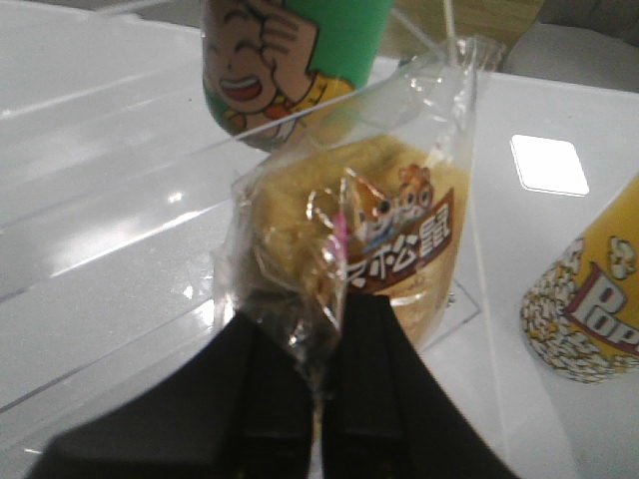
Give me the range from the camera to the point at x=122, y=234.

38.4 cm.

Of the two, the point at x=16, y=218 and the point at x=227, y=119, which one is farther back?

The point at x=16, y=218.

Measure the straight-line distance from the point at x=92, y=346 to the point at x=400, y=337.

29.6 cm.

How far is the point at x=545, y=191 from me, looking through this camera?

48.9 cm.

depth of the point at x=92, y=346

33.0 cm.

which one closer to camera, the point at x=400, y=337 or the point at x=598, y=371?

The point at x=400, y=337.

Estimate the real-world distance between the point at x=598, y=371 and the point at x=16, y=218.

44.5 cm.

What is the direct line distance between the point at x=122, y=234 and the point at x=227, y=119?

22.7 cm.

